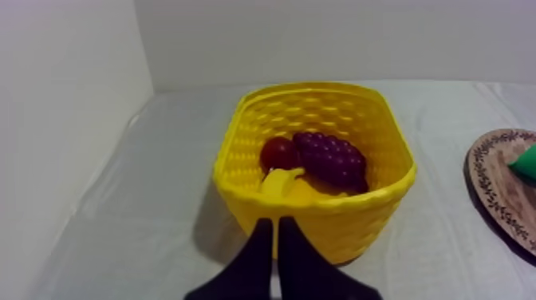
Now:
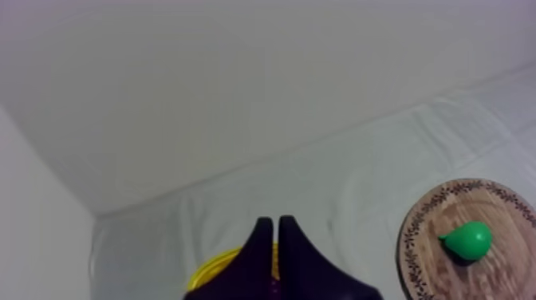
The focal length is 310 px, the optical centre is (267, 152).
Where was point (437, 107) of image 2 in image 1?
[513, 84]
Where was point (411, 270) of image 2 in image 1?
[480, 179]
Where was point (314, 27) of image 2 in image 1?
out of view
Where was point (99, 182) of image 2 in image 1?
[173, 50]
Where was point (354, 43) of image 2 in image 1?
out of view
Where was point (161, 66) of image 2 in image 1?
out of view
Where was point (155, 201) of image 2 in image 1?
[220, 88]
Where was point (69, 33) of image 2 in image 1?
out of view
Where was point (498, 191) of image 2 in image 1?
out of view
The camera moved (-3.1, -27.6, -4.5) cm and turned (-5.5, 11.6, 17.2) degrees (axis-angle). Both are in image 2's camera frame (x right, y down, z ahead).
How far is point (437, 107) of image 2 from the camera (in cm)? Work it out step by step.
Same point in image 1: (513, 84)
Lens distortion: too large to triangulate
Estimated depth ≈ 71.3 cm
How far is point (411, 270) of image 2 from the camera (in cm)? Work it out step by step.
Same point in image 1: (480, 179)
Lens distortion: too large to triangulate
Estimated depth ≈ 45.5 cm
